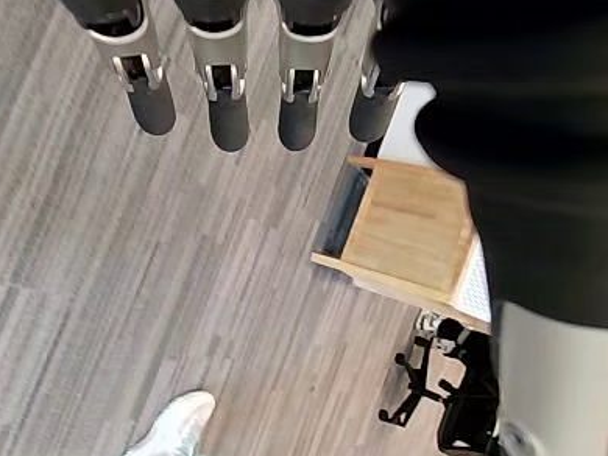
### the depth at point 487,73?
6.0 cm.

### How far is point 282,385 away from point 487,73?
143.4 cm.

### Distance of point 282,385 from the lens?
140.8 cm.

